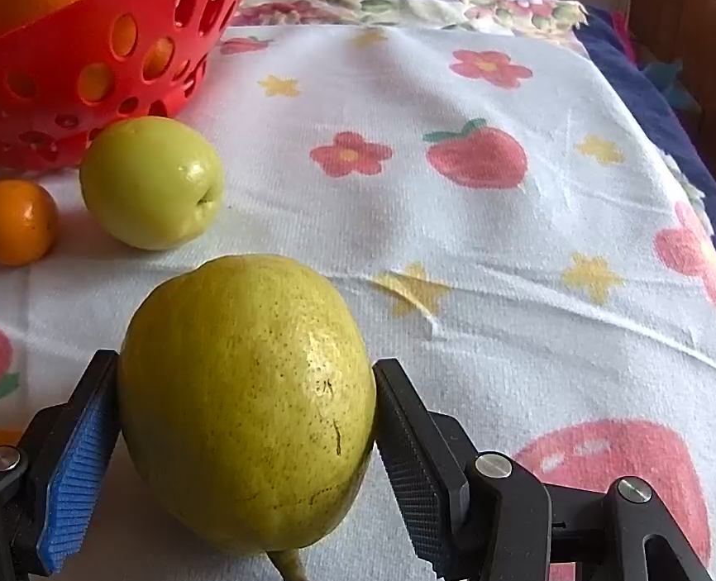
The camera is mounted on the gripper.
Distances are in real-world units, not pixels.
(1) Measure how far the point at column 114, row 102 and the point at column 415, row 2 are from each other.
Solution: 45.1 inches
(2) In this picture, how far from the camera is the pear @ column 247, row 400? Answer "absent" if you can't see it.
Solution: 3.4 inches
